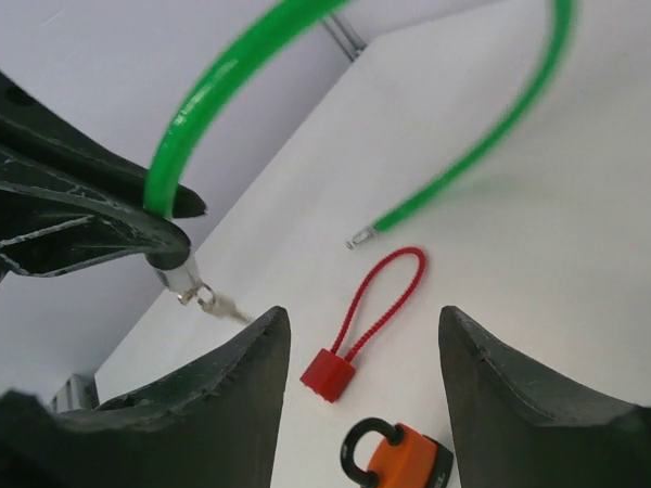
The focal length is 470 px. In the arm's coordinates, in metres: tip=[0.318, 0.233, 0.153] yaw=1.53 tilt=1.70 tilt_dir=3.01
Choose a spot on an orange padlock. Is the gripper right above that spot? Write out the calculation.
Orange padlock: pixel (403, 479)
Going straight down, the gripper lands at: (539, 478)
Offset right in the image ~ -0.057 m
Offset up in the image ~ 0.002 m
Image right, in the arm's axes = (cos(yaw), sin(yaw)) = (cos(1.53), sin(1.53)) = (0.041, 0.999)
Image up, in the arm's axes = (-sin(yaw), cos(yaw)) = (-0.999, 0.041)
Move = offset right * image right + offset up * image up = -0.057 * (0.041, 0.999) + 0.002 * (-0.999, 0.041) = (-0.004, -0.057) m
Goal = tip + move = (0.318, 0.233) + (-0.004, -0.057) = (0.314, 0.176) m
Distance to move = sqrt((-0.004)**2 + (-0.057)**2) = 0.057 m
Lined up (within 0.02 m)? 0.057 >= 0.02, so no
